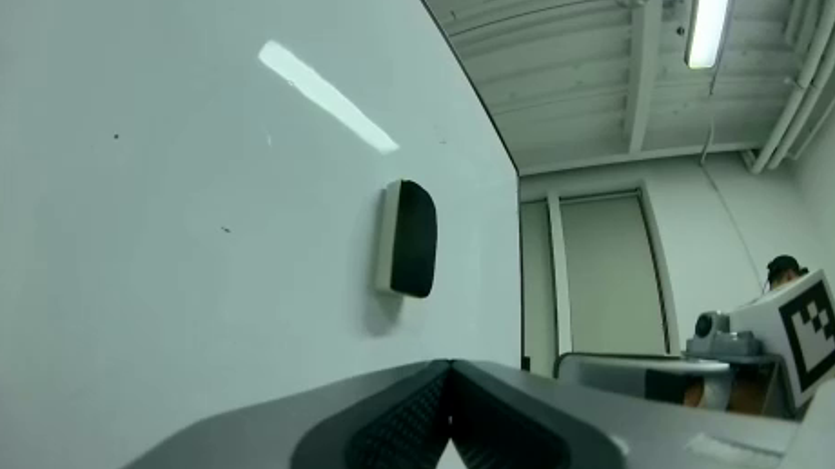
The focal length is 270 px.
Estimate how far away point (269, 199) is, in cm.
15.8
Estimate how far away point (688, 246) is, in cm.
157.1
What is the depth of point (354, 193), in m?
0.229
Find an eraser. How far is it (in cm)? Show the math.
Position in the image: (409, 239)
Edges: (400, 295), (411, 181)
Apparent size = sqrt((411 - 400)**2 + (295 - 181)**2) = 115 px
True size ~ 10.9 cm
Depth = focal length * true size / apparent size = 270 * 10.9 / 115 = 25.6 cm
